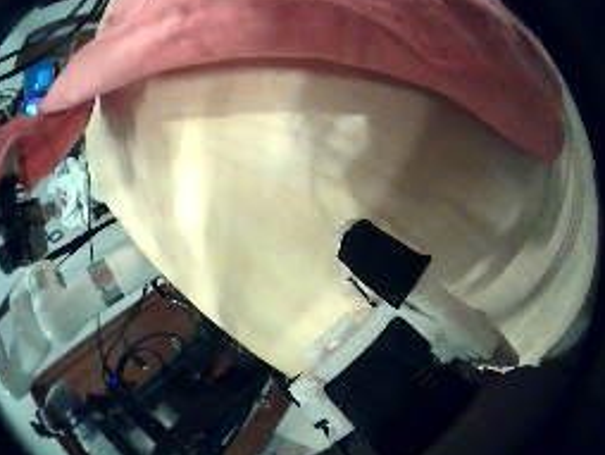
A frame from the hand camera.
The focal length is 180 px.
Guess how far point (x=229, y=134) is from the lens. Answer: approx. 10 centimeters
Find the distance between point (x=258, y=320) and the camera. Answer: approx. 17 centimeters
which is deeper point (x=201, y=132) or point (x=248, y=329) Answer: point (x=248, y=329)
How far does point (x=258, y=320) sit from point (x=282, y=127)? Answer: approx. 17 centimeters
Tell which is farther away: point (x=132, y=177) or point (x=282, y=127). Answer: point (x=132, y=177)
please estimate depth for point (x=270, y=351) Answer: approx. 19 centimeters
